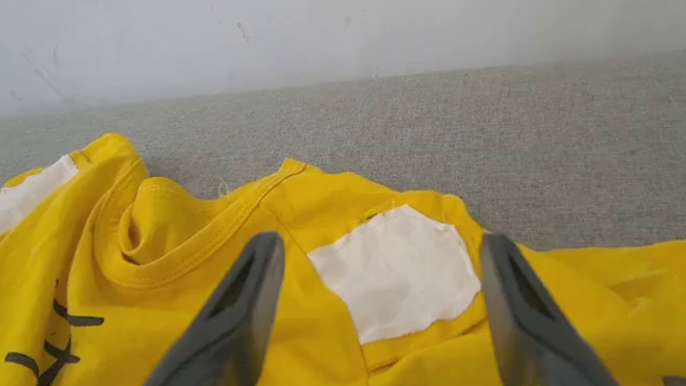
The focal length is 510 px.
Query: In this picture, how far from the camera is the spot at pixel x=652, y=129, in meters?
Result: 0.260 m
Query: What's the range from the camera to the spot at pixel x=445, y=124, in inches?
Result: 11.9 in
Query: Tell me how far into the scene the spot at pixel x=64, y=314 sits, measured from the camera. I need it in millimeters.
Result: 224 mm
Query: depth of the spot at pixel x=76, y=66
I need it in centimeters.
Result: 58.1 cm
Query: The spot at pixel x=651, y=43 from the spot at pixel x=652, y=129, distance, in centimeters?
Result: 21.5 cm
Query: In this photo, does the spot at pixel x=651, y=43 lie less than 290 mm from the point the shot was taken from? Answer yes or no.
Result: no
